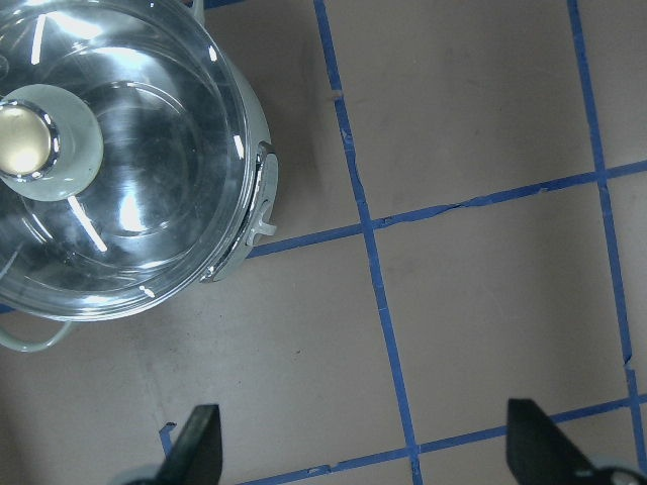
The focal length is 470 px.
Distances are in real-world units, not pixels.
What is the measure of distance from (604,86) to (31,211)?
1.727 ft

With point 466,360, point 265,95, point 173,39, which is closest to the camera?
point 173,39

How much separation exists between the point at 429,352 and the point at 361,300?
88mm

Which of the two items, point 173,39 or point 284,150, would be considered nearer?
point 173,39

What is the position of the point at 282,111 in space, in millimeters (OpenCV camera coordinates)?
(-45, -122, 447)

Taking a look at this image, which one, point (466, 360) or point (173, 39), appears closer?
point (173, 39)

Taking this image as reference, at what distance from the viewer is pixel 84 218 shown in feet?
1.268

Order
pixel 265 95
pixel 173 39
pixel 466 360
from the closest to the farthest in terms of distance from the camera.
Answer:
pixel 173 39 < pixel 265 95 < pixel 466 360

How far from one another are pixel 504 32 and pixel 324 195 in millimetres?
232

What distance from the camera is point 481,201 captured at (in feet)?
1.511

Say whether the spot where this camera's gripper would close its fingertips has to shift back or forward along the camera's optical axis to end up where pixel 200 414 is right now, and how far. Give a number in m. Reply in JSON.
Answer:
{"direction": "back", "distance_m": 0.023}

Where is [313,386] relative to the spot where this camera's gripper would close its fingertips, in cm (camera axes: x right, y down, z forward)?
(-2.7, 9.0, 31.6)

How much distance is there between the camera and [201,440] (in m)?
0.124

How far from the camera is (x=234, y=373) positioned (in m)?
0.471

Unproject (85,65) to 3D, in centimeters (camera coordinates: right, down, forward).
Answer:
(-19.3, -13.8, 36.7)

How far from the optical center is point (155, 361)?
1.530ft

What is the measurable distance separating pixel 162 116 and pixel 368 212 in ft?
0.674

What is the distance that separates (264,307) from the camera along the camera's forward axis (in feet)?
1.528

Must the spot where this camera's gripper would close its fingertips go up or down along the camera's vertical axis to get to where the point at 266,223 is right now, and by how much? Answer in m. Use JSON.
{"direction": "up", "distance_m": 0.072}

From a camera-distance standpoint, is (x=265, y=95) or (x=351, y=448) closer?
(x=265, y=95)

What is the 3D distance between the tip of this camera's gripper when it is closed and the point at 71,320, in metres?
0.258

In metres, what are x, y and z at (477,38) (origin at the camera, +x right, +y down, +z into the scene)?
(0.141, -0.191, 0.445)

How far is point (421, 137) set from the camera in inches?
17.84

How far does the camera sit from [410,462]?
1.595ft

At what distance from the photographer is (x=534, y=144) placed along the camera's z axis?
456 millimetres

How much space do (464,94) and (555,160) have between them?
111 millimetres

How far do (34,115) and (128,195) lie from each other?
13.8 centimetres
